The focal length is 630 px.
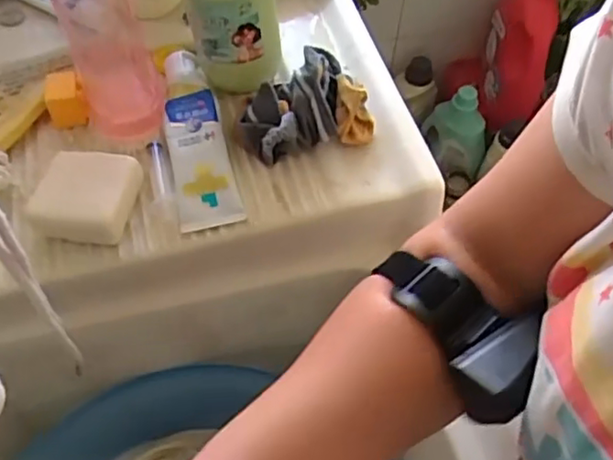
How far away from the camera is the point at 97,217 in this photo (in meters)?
0.440

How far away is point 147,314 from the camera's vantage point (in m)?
0.485

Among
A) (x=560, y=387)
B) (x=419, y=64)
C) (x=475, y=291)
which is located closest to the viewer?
(x=560, y=387)

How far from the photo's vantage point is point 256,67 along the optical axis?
0.510 metres

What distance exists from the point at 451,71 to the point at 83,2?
1342 mm

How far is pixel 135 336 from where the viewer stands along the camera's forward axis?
0.499m

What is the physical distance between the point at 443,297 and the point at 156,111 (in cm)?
29.7

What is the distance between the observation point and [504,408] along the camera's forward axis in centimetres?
28.4

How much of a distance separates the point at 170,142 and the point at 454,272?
10.34 inches

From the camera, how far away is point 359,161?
489mm

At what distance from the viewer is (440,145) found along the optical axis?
1.665 meters

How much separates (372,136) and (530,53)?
116.8 centimetres

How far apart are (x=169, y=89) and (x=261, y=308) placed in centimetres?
19.4

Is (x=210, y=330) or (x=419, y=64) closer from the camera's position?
(x=210, y=330)

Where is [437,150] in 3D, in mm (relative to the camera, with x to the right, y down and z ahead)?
(349, -211, 1673)

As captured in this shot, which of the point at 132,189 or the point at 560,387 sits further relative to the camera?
the point at 132,189

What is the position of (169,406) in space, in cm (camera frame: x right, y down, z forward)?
(-12.2, 15.7, 55.8)

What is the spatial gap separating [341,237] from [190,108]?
0.160 meters

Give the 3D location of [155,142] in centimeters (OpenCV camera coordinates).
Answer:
(-12.0, -7.0, 49.7)

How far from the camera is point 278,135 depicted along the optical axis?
0.462 metres

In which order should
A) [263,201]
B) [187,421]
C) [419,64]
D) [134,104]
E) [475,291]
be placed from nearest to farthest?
1. [475,291]
2. [263,201]
3. [134,104]
4. [187,421]
5. [419,64]

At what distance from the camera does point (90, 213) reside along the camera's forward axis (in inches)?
17.18

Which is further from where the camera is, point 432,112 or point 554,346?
point 432,112
